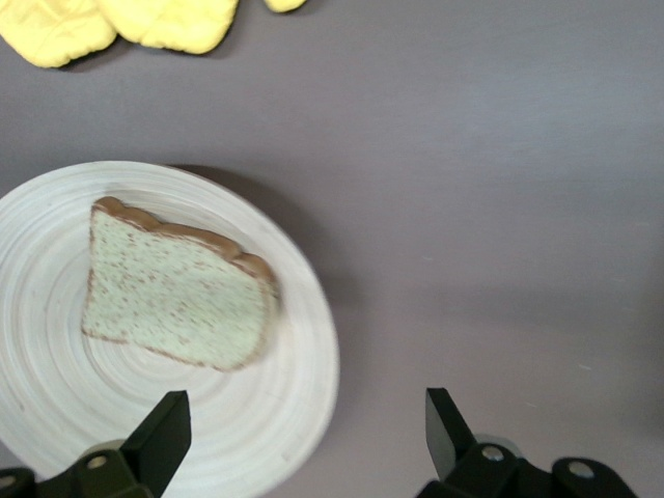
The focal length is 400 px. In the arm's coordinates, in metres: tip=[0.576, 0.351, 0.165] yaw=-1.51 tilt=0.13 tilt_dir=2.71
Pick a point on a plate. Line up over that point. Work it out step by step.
Plate: pixel (77, 391)
Going straight down, the gripper lands at: (332, 275)
Error right in the picture ~ -0.219 m
Error up in the picture ~ -0.099 m
Picture right, in the arm's axes = (cos(yaw), sin(yaw)) = (cos(-1.51), sin(-1.51)) = (0.061, -0.998)
Picture up, in the arm's axes = (-sin(yaw), cos(yaw)) = (0.998, 0.061)
Move = error right * picture right + error up * picture up = -0.219 * (0.061, -0.998) + (-0.099) * (0.998, 0.061) = (-0.112, 0.213) m
New position = tip + move = (0.576, 0.351) + (-0.112, 0.213) = (0.464, 0.564) m
Distance to move = sqrt((-0.112)**2 + 0.213**2) = 0.241 m
Lined up before moving (within 0.02 m)? 0.241 >= 0.02, so no
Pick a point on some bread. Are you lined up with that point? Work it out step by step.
Bread: pixel (176, 291)
Going straight down, the gripper lands at: (332, 275)
Error right in the picture ~ -0.112 m
Error up in the picture ~ 0.000 m
Picture right, in the arm's axes = (cos(yaw), sin(yaw)) = (cos(-1.51), sin(-1.51)) = (0.061, -0.998)
Picture up, in the arm's axes = (-sin(yaw), cos(yaw)) = (0.998, 0.061)
Move = error right * picture right + error up * picture up = -0.112 * (0.061, -0.998) + 0.000 * (0.998, 0.061) = (-0.007, 0.112) m
New position = tip + move = (0.576, 0.351) + (-0.007, 0.112) = (0.569, 0.463) m
Distance to move = sqrt((-0.007)**2 + 0.112**2) = 0.112 m
Lined up (within 0.02 m)? 0.112 >= 0.02, so no
